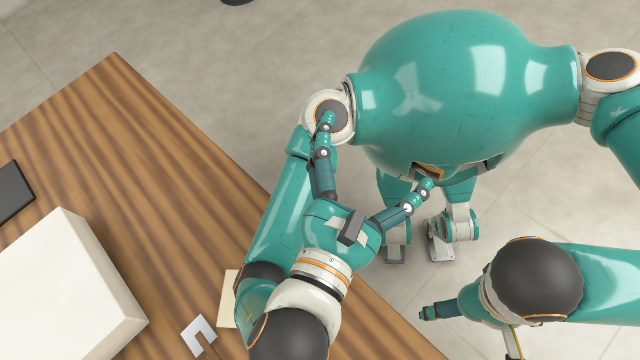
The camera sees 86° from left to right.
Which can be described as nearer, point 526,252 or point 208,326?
point 526,252

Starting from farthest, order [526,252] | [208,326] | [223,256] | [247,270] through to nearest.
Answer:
[223,256], [208,326], [247,270], [526,252]

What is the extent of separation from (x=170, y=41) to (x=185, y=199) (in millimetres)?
2093

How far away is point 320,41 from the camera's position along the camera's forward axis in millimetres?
2288

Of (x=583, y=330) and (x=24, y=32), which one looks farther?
(x=24, y=32)

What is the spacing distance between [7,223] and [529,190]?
6.431ft

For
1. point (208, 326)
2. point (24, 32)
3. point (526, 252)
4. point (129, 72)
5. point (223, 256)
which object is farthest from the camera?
point (24, 32)

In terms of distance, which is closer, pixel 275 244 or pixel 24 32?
pixel 275 244

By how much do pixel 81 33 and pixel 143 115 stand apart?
94.91 inches

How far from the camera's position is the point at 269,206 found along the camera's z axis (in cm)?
60.8

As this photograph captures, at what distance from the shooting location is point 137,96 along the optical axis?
1.198 m

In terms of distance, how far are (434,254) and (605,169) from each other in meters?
0.873

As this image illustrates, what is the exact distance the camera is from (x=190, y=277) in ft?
2.774

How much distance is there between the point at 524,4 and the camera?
6.946 feet

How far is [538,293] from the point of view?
11.05 inches

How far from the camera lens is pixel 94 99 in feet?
4.041

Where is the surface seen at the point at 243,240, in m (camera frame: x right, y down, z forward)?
(-0.192, 0.152, 0.867)

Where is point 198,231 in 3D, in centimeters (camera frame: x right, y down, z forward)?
(-31.7, 13.4, 90.2)

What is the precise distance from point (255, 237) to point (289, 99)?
63.25 inches

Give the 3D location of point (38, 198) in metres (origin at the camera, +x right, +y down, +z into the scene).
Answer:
(-0.861, 0.057, 1.056)

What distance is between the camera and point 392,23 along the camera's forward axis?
224.6 cm

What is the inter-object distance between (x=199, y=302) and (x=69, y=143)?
0.762 metres

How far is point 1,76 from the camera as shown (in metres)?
2.764
